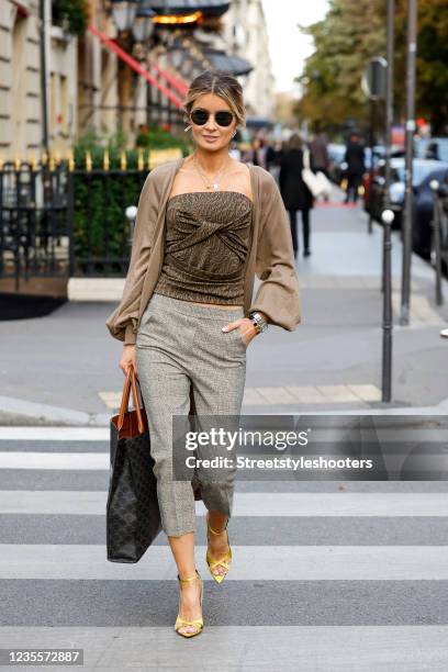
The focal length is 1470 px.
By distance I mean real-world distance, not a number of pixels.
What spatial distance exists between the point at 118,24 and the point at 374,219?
7.21m

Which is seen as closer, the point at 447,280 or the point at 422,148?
the point at 447,280

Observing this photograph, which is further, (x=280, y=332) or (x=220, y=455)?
(x=280, y=332)

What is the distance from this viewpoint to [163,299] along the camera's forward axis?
5.07 metres

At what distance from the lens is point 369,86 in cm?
2097

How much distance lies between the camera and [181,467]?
5.01 metres

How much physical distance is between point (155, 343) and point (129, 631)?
3.28 ft

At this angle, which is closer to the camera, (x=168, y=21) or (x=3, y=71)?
(x=3, y=71)

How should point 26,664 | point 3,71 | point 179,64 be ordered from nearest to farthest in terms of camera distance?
point 26,664 < point 3,71 < point 179,64

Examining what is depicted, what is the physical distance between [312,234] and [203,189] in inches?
833

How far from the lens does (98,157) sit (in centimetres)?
1537

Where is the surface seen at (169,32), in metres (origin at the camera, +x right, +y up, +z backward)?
(-1.50, 8.38, -40.66)

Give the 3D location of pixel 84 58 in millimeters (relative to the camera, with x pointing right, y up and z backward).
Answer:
(-3116, 6170, -32781)

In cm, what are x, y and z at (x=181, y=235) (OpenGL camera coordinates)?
(-14, 34, -502)

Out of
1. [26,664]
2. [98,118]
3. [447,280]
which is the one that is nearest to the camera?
[26,664]

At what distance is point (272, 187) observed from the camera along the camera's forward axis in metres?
5.15

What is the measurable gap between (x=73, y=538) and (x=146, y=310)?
1.65 metres

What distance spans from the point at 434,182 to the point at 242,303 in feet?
35.3

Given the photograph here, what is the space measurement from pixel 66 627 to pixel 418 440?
13.8ft

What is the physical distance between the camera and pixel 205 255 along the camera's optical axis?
5.02 meters

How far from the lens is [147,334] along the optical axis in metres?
5.05

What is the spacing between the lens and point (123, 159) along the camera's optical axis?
50.0 ft

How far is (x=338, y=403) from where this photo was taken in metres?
9.69
